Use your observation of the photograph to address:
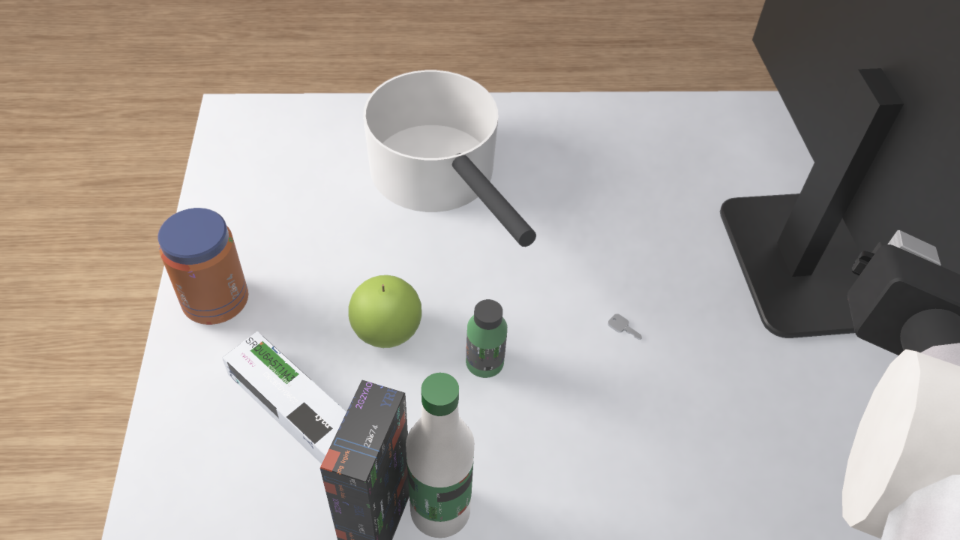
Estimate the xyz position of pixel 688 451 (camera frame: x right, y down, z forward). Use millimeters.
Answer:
(220, 191, 908)

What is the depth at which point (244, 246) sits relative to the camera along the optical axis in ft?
3.484

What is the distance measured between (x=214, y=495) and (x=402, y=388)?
8.67 inches

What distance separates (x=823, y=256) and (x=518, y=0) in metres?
1.836

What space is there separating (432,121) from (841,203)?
54.5 centimetres

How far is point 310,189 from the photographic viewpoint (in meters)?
1.126

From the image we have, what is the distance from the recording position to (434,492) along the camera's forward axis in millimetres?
759

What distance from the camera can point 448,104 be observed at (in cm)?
117.5

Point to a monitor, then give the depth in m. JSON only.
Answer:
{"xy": [862, 156], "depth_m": 0.894}

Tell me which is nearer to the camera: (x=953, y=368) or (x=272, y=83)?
(x=953, y=368)

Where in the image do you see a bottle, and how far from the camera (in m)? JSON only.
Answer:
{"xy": [486, 340], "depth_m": 0.901}

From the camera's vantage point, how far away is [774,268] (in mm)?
1056

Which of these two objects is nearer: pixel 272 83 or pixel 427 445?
pixel 427 445

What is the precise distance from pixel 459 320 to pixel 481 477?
0.648ft

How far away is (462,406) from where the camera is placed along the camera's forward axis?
932 millimetres

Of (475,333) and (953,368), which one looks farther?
(475,333)

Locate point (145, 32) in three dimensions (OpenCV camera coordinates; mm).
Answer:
(-976, -694, 2517)

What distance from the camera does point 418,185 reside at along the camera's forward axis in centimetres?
107.0

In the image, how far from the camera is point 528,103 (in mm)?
1249
